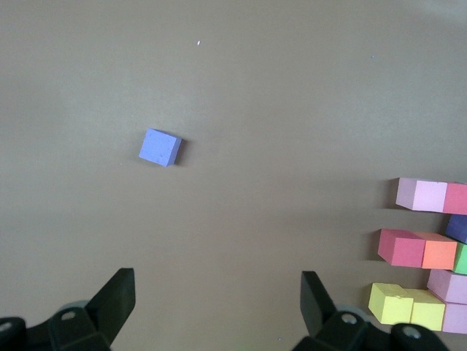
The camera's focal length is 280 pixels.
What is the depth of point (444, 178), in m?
0.607
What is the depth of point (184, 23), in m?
0.584
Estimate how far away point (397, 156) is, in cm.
60.4
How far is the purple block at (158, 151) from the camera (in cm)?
55.2
